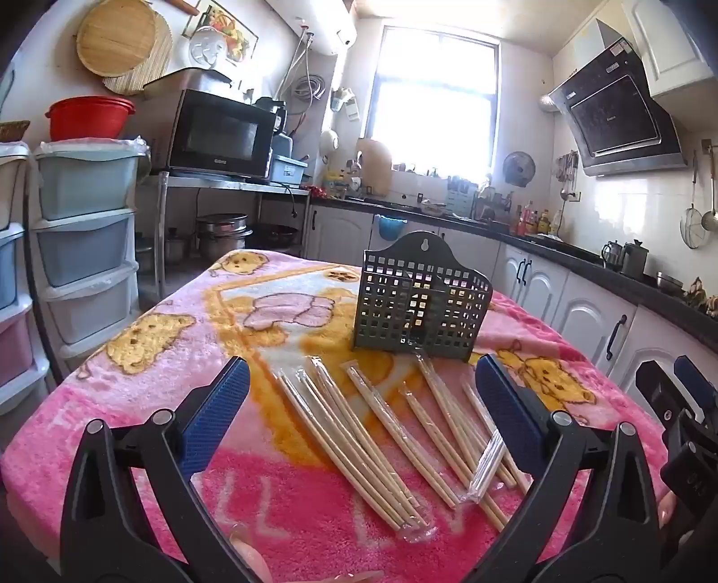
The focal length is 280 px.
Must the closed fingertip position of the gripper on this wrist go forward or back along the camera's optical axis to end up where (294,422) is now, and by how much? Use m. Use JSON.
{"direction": "forward", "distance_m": 0.091}

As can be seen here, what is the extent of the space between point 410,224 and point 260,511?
165.7 centimetres

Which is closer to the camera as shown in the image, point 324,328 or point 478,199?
point 324,328

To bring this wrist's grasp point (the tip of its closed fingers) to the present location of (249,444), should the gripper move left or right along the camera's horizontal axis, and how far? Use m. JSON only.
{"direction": "left", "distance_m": 0.088}

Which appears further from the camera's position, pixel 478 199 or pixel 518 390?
pixel 478 199

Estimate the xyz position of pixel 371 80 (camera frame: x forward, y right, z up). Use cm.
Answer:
(192.8, 11.8, 180.2)

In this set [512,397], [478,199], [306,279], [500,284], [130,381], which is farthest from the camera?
[478,199]

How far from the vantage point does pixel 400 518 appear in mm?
138

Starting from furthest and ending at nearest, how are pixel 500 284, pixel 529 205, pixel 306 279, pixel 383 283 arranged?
pixel 529 205 > pixel 500 284 > pixel 306 279 > pixel 383 283

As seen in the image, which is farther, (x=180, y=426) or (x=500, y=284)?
(x=500, y=284)

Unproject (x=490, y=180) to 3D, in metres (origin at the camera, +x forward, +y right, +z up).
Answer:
(1.952, 1.071, 0.856)

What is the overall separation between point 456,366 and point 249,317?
308 mm

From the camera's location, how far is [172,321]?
1.096 ft

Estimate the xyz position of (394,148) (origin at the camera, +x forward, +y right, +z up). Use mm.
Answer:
(2135, 305, 1173)

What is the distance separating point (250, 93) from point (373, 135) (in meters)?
1.173

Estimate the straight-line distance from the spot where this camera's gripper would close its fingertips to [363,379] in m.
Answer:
0.181

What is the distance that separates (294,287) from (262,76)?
162.4 cm

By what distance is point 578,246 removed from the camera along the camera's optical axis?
4.539 feet

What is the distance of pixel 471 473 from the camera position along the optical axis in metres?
0.179

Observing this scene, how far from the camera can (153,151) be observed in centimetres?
61.0

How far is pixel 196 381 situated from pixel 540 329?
25.89 inches

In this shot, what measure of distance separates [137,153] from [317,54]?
1.902 m

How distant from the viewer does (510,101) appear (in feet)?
5.701

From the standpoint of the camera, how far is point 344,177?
2.008 m

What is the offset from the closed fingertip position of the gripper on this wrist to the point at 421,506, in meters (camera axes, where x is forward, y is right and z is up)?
(0.021, 0.047, -0.126)

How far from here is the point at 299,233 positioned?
5.804ft

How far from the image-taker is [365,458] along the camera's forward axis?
0.625 feet
